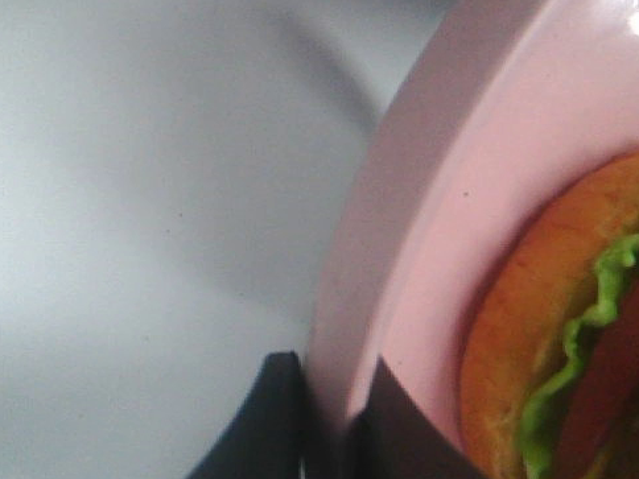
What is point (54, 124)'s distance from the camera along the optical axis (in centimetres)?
18.8

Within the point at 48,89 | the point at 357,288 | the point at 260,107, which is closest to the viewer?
the point at 357,288

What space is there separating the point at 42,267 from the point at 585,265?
0.149 metres

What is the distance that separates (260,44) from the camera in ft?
0.776

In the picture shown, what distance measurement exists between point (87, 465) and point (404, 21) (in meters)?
0.219

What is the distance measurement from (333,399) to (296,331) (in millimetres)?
197

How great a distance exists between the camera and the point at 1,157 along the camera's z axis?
0.179m

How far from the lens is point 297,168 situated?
0.264 meters

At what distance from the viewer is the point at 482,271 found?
137 mm

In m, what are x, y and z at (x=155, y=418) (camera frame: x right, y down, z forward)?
(-0.060, 0.065, 0.241)

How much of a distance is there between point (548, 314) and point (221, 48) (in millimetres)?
147

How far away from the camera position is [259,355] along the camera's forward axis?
27.3 cm

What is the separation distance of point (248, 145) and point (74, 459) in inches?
4.83

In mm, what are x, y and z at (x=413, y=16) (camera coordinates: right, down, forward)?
(43, -101, 297)

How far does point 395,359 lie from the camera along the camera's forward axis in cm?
12.6

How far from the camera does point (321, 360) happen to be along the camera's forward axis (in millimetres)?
96

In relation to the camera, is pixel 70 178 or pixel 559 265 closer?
pixel 559 265

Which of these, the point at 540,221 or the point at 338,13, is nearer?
the point at 540,221

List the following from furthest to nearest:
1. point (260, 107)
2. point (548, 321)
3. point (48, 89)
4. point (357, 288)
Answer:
point (260, 107) > point (48, 89) > point (548, 321) > point (357, 288)

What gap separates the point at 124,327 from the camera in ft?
0.727

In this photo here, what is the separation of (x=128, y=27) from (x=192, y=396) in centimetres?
13.5

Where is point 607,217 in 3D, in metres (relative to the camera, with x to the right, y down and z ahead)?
(0.055, -0.004, 0.128)

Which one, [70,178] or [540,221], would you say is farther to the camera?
[70,178]
